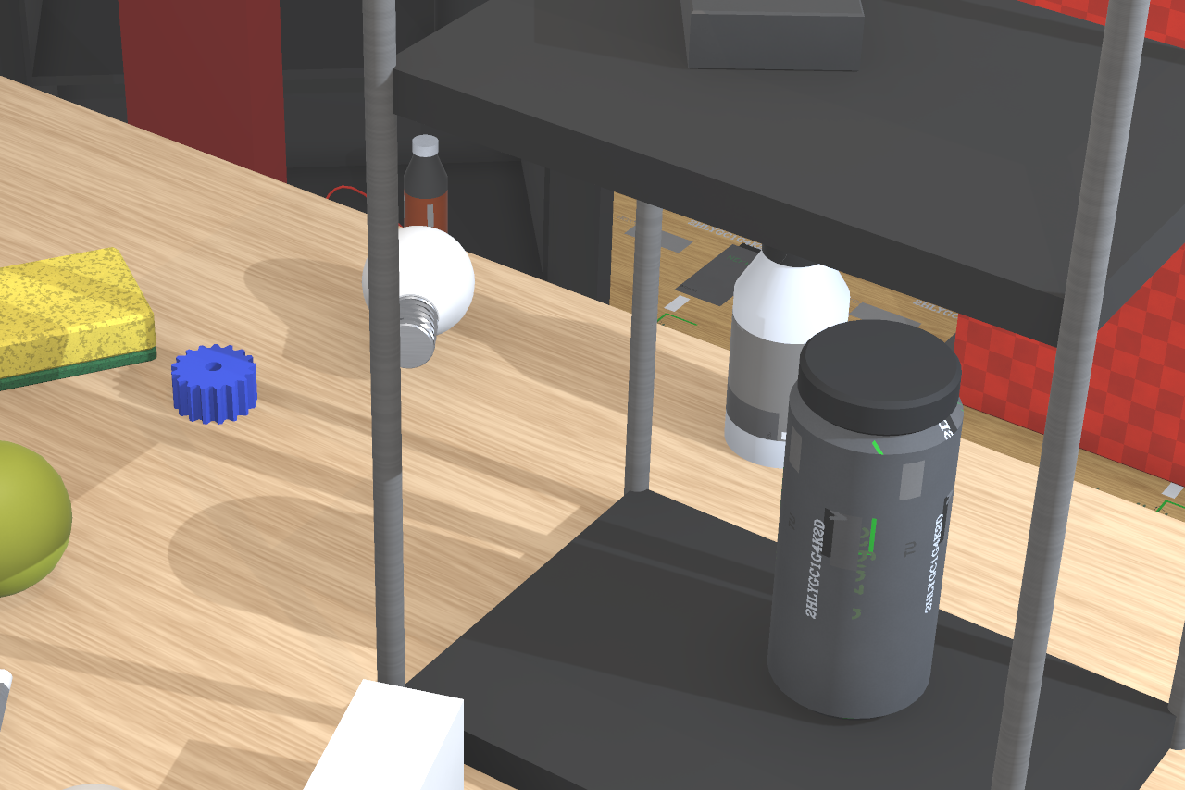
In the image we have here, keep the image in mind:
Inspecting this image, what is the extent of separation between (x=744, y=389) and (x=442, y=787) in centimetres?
28.5

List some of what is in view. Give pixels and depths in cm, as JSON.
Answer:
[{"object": "bulb", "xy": [429, 290], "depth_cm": 124.6}, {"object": "jar", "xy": [865, 518], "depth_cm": 97.0}]

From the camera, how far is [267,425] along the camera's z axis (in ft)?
4.001

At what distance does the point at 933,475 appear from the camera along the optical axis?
3.175ft

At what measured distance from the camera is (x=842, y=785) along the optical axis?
39.38 inches

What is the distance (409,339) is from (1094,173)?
0.538 metres

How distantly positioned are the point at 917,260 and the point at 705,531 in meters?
0.356

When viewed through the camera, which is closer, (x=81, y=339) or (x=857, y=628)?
(x=857, y=628)

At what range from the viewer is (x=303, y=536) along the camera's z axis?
3.770ft

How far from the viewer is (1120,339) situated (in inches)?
108.03

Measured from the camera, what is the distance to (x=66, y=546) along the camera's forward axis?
1.105m

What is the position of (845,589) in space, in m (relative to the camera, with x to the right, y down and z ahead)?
(0.095, 0.073, 0.990)

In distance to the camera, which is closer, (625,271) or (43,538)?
(43,538)

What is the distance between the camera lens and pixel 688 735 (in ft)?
3.351

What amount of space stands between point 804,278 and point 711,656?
18.9cm

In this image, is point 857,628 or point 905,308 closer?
point 857,628

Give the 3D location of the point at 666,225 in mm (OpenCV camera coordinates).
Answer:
(90, -207, 3217)

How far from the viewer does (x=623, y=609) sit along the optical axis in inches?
42.75
